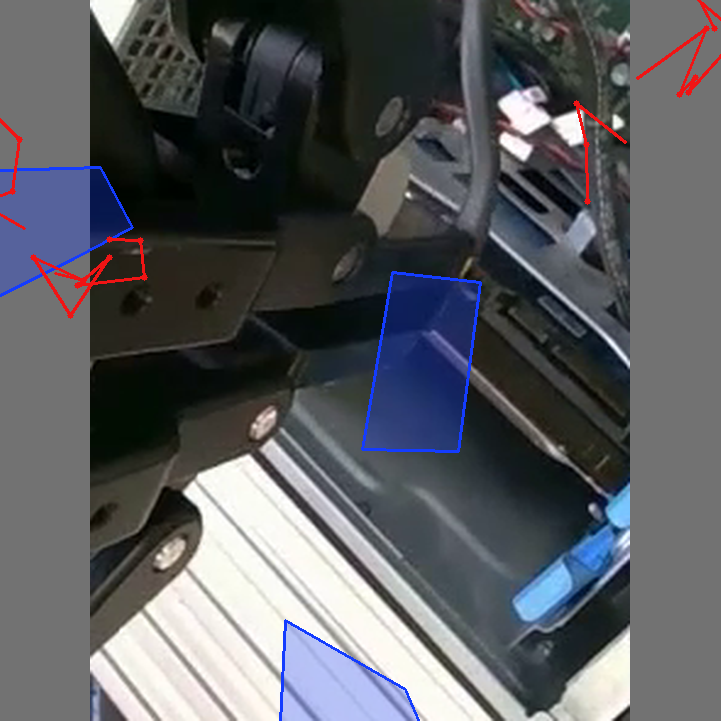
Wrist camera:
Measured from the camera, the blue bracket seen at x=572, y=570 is 21.2 centimetres away.
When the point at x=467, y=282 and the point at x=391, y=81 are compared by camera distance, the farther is the point at x=467, y=282.
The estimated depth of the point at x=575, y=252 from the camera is 25.2 centimetres.
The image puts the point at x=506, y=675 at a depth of 21.9 centimetres.
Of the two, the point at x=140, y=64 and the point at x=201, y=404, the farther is the point at x=140, y=64.
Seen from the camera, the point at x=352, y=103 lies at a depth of 10.3 centimetres.
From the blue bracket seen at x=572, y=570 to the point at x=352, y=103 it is 13.8 centimetres.
